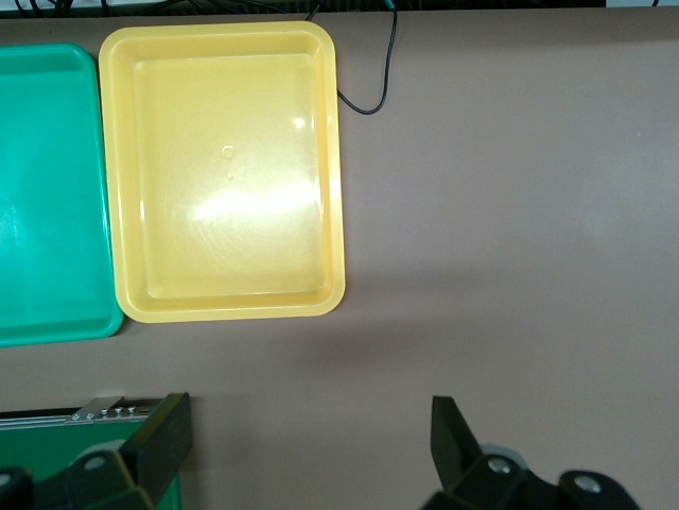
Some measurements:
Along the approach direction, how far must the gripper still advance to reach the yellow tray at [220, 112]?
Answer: Looks like 13.7 inches.
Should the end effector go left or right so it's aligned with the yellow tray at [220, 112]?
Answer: Left, that's it.
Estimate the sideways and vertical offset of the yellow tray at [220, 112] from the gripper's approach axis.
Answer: Move the gripper 5.2 inches to the left and 7.6 inches up.
